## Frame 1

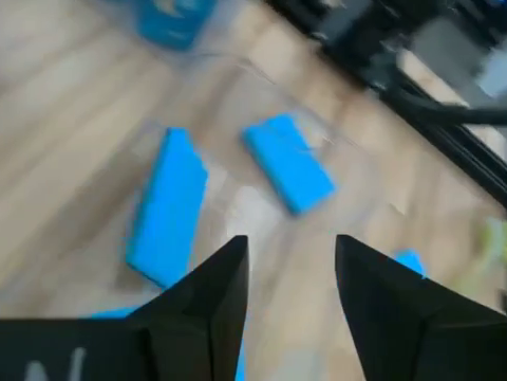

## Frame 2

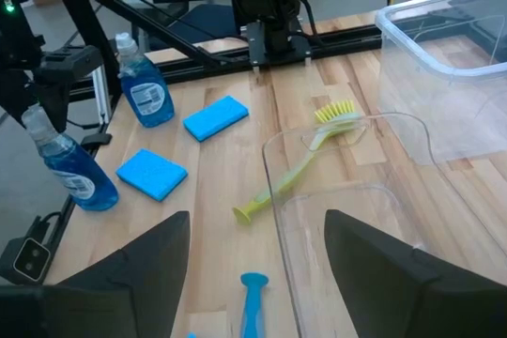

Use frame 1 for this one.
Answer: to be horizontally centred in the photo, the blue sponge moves right.
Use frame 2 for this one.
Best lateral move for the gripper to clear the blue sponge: right.
